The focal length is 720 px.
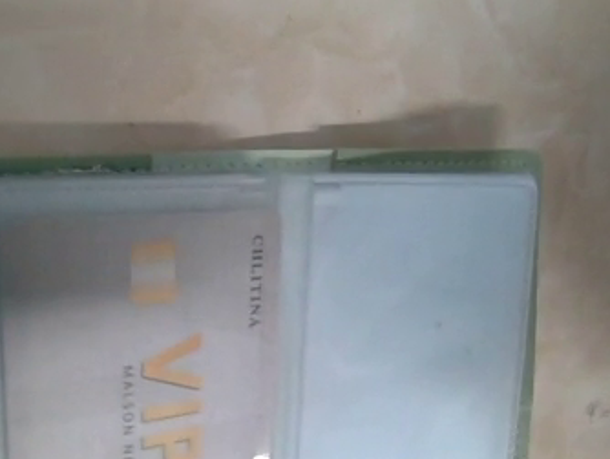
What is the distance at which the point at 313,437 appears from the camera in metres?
0.16

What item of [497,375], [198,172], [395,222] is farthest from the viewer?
[497,375]

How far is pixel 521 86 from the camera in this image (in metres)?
0.20

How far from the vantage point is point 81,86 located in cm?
12.8

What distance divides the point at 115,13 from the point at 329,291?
70 mm

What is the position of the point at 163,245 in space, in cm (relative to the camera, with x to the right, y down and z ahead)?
(-2.6, 0.3, 13.0)

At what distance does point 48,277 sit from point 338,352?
68 millimetres

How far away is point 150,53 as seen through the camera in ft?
0.45

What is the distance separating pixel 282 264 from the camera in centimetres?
14.7

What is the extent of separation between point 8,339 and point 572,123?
0.17 metres

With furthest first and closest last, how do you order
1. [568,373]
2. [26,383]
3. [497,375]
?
[568,373], [497,375], [26,383]

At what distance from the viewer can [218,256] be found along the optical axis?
0.449 ft

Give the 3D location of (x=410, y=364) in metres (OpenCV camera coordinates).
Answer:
(0.024, 0.032, 0.171)

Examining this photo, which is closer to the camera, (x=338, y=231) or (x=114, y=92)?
(x=114, y=92)

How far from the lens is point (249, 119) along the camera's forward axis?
0.15 m

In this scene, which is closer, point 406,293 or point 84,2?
point 84,2

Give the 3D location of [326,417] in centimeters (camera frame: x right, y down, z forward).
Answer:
(0.5, 4.2, 16.0)

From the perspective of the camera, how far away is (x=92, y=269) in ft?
0.40

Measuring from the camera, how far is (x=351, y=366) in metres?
0.16

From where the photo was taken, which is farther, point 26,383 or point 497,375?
point 497,375

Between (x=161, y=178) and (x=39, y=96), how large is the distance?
2.6cm

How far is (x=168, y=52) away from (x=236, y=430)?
0.08 meters

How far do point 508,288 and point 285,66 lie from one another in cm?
7.7
